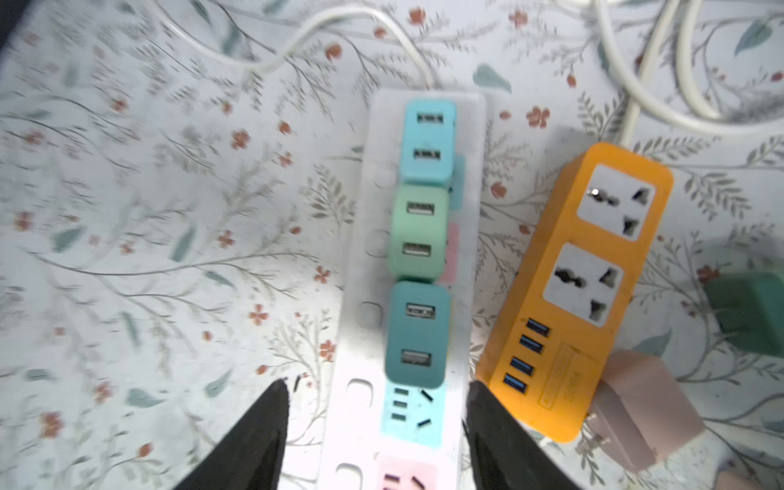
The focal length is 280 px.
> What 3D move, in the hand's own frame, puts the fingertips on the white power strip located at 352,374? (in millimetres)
left 17, down 50 and forward 49
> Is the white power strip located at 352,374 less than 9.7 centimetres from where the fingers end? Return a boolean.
true
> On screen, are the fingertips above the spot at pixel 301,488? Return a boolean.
true
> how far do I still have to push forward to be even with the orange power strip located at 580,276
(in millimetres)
69
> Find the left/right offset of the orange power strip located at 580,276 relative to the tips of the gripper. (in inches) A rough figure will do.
right 4
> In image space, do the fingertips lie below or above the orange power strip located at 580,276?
below
